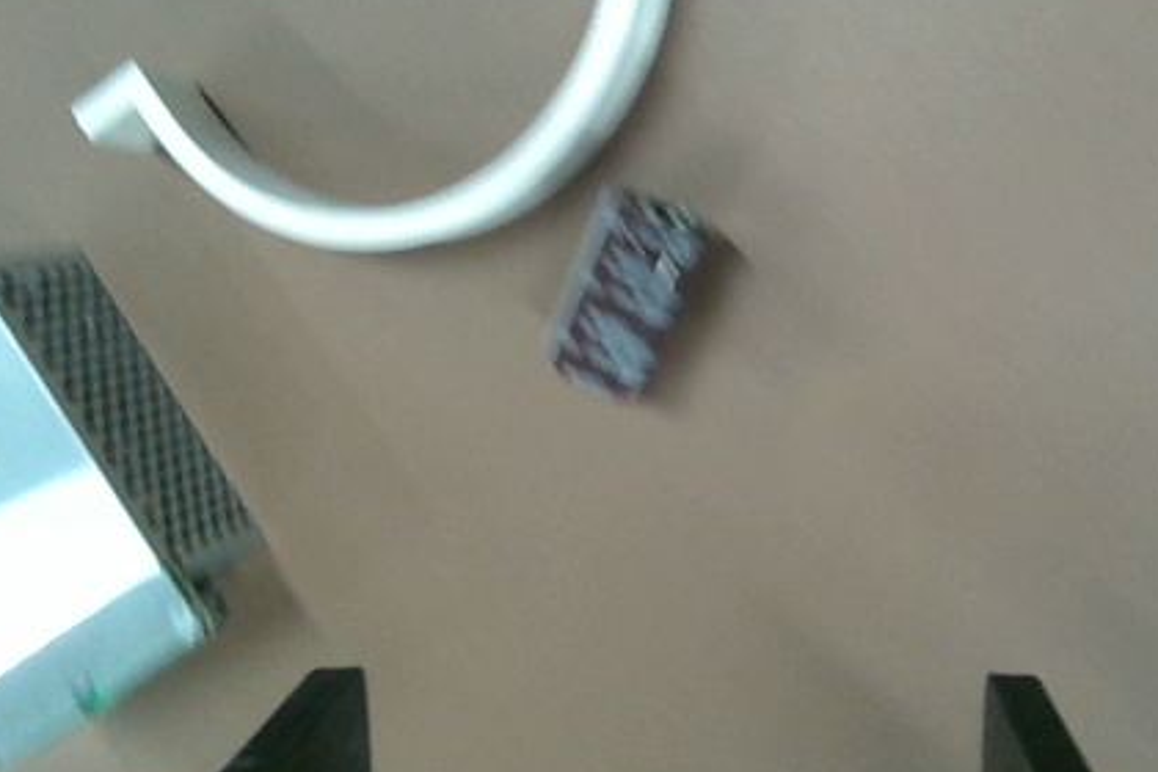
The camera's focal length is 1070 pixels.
The span of the dark little block located at [638, 290] from edge to edge is 29 millimetres.
The segment joining the dark little block located at [638, 290] and the grey metal box located at [45, 486] has a length of 182 millimetres.
The maximum extent of the dark little block located at [638, 290] is roughly 49 millimetres.
